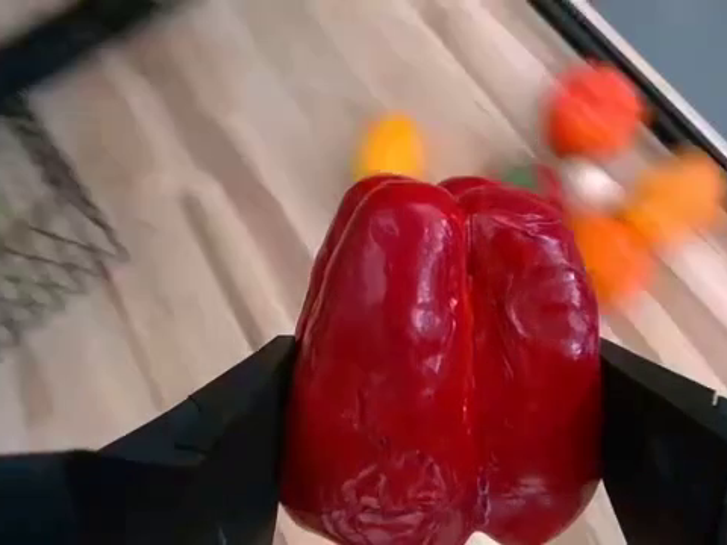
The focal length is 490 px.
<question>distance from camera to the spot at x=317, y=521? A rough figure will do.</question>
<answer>In this image, the depth of the spot at x=317, y=521 is roughly 3 inches.</answer>
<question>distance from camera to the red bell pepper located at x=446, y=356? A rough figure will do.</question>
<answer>In this image, the depth of the red bell pepper located at x=446, y=356 is roughly 3 inches.</answer>
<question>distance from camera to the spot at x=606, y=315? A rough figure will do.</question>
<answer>In this image, the depth of the spot at x=606, y=315 is roughly 15 inches.</answer>
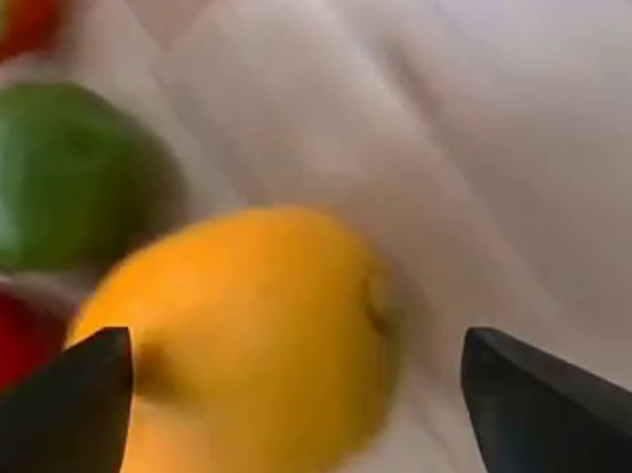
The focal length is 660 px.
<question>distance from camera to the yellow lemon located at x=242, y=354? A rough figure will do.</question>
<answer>In this image, the depth of the yellow lemon located at x=242, y=354 is roughly 4 inches.</answer>
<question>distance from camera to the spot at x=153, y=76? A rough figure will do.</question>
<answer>In this image, the depth of the spot at x=153, y=76 is roughly 6 inches.</answer>
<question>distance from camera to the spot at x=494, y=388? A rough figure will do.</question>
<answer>In this image, the depth of the spot at x=494, y=388 is roughly 4 inches.</answer>
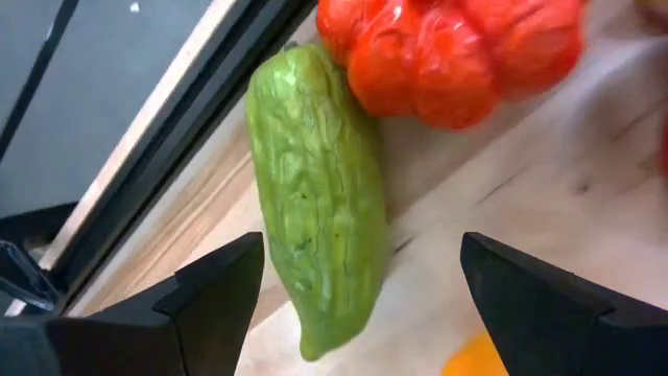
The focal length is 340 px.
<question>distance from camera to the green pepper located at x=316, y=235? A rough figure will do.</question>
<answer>In this image, the depth of the green pepper located at x=316, y=235 is roughly 5 inches.</answer>
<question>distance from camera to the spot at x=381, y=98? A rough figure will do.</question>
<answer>In this image, the depth of the spot at x=381, y=98 is roughly 4 inches.</answer>
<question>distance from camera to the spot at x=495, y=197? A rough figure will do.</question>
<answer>In this image, the depth of the spot at x=495, y=197 is roughly 5 inches.</answer>
